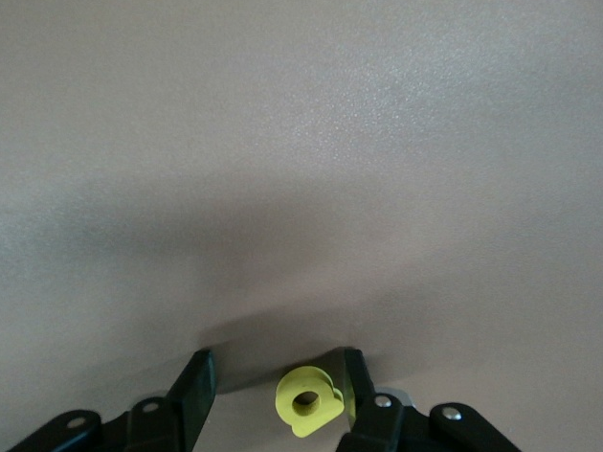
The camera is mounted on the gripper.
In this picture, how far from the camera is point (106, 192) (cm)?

14.1 centimetres.

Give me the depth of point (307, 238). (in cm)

14.8 centimetres.

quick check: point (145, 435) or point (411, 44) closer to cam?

Point (145, 435).

